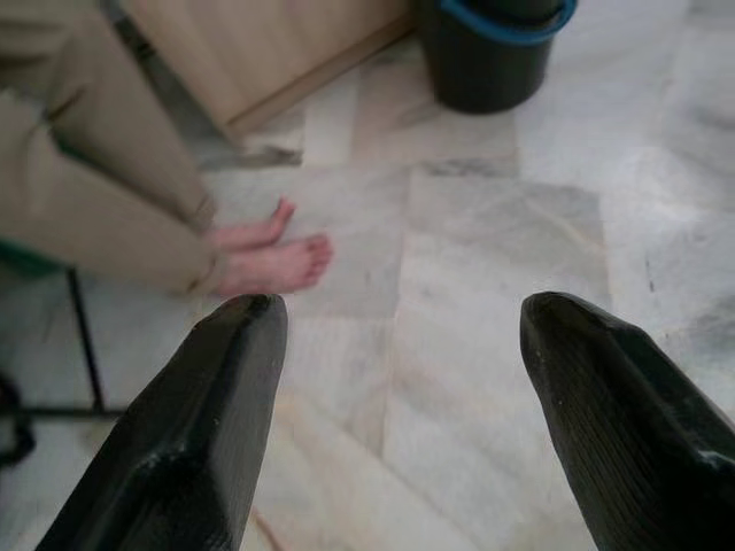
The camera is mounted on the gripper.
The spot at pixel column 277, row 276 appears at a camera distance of 0.83 metres.
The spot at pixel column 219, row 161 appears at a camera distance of 0.99 metres.
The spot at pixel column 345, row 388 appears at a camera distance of 0.73 metres.
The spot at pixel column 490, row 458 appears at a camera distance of 0.64 metres.
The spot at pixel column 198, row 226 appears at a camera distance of 0.76 metres.
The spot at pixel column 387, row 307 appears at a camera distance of 0.76 metres.
